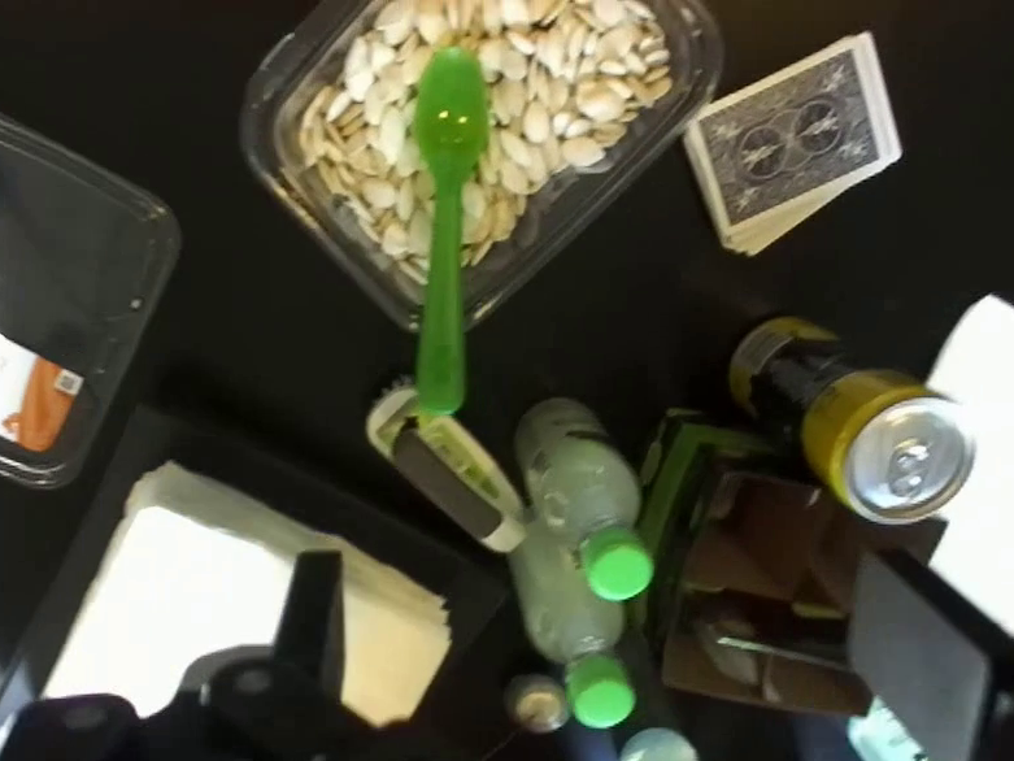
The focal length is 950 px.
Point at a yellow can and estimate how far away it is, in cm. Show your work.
Location: (878, 430)
Edge pixels: (815, 471), (879, 369)
Apparent size = √((879 − 815)² + (471 − 369)²) = 120 px
Physical size ≈ 5.0 cm
Depth = focal length × physical size ÷ apparent size = 950 × 5.0 ÷ 120 = 39.6 cm
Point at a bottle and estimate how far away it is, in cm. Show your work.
Location: (578, 475)
Edge pixels: (548, 527), (631, 469)
Apparent size = √((631 − 548)² + (527 − 469)²) = 101 px
Physical size ≈ 4.7 cm
Depth = focal length × physical size ÷ apparent size = 950 × 4.7 ÷ 101 = 44.2 cm
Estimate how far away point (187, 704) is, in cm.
11.8
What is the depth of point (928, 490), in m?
0.396
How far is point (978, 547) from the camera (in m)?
0.561
